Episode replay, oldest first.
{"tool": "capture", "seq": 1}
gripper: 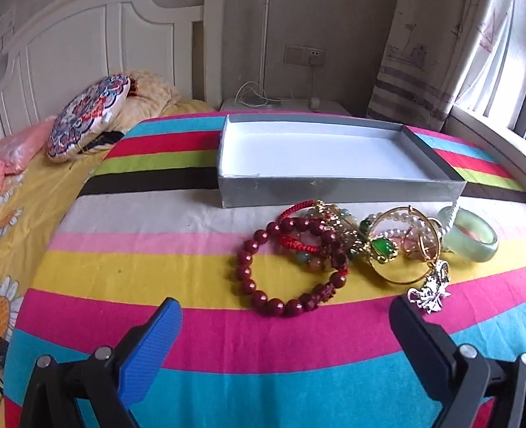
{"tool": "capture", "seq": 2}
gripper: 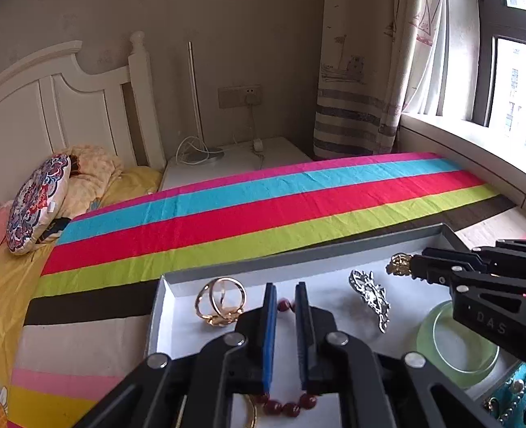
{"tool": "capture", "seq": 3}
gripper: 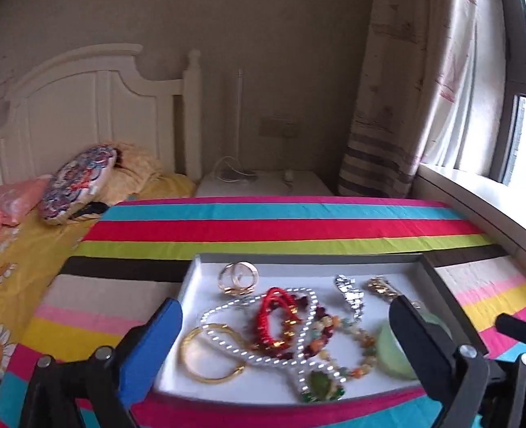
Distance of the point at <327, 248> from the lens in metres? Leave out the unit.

0.352

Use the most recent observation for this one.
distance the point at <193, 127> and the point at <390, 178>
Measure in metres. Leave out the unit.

0.822

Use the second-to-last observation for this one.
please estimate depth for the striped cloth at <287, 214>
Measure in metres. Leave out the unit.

0.317

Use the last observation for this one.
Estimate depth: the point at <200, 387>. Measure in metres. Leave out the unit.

0.163

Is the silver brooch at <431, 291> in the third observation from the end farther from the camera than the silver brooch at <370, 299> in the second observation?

no

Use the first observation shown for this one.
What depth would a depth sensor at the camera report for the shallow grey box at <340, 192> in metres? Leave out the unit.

0.229

